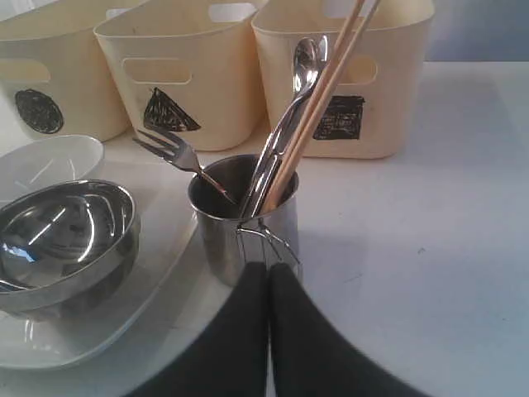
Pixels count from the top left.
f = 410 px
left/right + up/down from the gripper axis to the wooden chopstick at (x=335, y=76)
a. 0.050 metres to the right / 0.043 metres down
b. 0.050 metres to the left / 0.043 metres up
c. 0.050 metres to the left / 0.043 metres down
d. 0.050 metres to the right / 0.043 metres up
d
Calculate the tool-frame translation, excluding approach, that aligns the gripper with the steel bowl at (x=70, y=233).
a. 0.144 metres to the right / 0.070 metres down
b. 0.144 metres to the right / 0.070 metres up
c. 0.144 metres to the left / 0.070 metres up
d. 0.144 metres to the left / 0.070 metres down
d
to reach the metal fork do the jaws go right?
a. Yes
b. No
b
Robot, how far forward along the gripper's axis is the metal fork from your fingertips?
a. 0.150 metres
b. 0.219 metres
a
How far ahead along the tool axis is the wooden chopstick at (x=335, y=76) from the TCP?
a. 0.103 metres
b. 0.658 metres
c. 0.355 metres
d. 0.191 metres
d
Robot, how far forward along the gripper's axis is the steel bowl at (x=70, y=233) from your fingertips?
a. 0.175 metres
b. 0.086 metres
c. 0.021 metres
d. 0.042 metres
a
